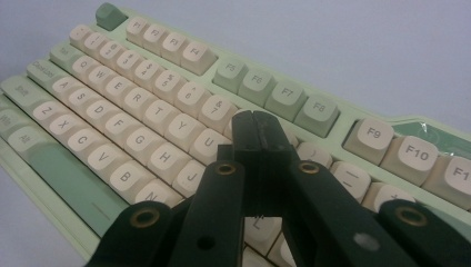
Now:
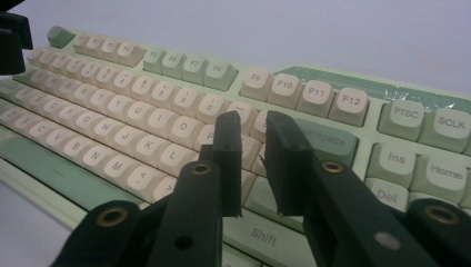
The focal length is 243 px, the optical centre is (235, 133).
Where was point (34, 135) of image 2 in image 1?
[74, 147]
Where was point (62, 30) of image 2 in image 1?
[115, 10]
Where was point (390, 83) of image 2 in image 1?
out of view
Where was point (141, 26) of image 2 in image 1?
[199, 14]
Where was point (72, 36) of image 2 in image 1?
[124, 18]
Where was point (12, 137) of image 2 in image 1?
[46, 142]
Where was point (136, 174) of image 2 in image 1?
hidden
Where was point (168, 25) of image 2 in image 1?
[231, 19]
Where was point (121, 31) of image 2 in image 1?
[175, 17]
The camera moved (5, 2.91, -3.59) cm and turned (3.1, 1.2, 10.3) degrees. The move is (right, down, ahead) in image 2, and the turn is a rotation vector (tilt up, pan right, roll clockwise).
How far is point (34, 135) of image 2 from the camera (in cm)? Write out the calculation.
Match in image 1: (74, 147)
Lens distortion: small
Without the rotation = (74, 147) rotated by (-3.1, -1.2, -10.3) degrees = (72, 190)
Disparity in y = 190 - 135 = 55 px
Pixels from centre = 190 - 133 = 57 px
Depth = (focal length · move down - pixels from centre · move ahead) / disparity = (243 · 2.91 - 57 · (-3.59)) / 55 = (707.13 - (-204.63)) / 55 = 911.76 / 55 = 16.6 cm
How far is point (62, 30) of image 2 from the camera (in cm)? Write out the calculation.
Match in image 1: (115, 10)
Lens distortion: small
Without the rotation = (115, 10) rotated by (-3.1, -1.2, -10.3) degrees = (93, 48)
Disparity in x = 93 - 62 = 31 px
Pixels from centre = 93 - 235 = -142 px
Depth = (focal length · move right - pixels from centre · move ahead) / disparity = (243 · 5 - (-142) · (-3.59)) / 31 = (1215 - 509.78) / 31 = 705.22 / 31 = 22.7 cm
